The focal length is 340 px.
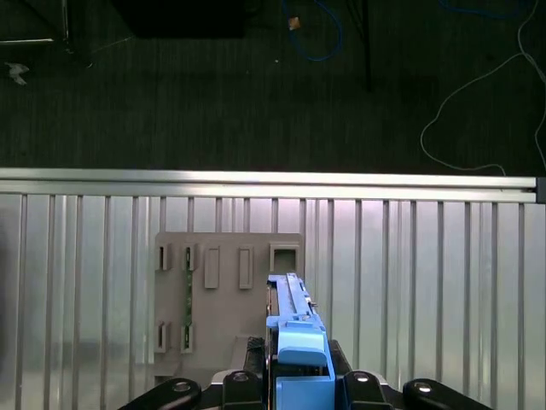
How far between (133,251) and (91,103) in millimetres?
1080

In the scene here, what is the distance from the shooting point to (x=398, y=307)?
48.2cm

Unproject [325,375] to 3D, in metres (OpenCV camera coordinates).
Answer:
(0.018, 0.058, 0.117)

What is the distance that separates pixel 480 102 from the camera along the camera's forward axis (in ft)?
4.313

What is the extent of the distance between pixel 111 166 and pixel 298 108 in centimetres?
75.9

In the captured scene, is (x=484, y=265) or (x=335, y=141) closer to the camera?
(x=484, y=265)

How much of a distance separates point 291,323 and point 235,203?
1.174 ft

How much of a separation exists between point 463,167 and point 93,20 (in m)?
1.558

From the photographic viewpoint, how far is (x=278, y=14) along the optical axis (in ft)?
4.293

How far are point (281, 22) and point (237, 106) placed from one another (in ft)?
1.222

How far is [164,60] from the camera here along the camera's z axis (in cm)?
130.6

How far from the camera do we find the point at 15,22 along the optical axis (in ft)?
4.241

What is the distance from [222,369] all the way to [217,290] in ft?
0.360

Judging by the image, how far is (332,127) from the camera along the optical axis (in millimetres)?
1304

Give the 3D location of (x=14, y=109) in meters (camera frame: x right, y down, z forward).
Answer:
(-1.006, -0.388, 1.300)

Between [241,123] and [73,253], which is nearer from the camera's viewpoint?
[73,253]

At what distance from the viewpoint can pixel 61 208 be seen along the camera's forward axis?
0.474 meters

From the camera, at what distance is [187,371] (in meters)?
0.464

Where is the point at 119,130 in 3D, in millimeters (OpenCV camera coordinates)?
(-595, -307, 1303)

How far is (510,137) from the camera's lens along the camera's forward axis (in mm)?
1318

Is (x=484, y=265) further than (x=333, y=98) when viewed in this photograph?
No
